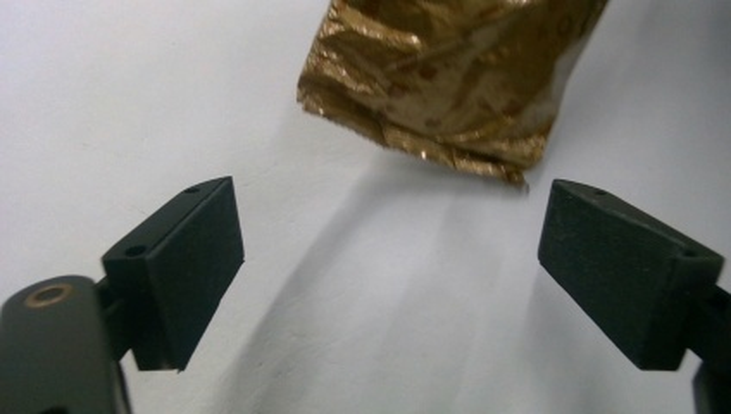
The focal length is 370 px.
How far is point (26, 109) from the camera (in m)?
0.17
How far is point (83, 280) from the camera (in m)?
0.07
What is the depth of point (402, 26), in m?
0.11
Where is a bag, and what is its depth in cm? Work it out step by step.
Pixel: (447, 78)
Edge pixels: (325, 19), (562, 94)
Span in pixels = sqrt((562 - 325)^2 + (94 - 19)^2) = 249 px
Actual span ≈ 8.1 cm
Distance from the camera = focal length * actual span / span in pixels = 370 * 8.1 / 249 = 12.0 cm
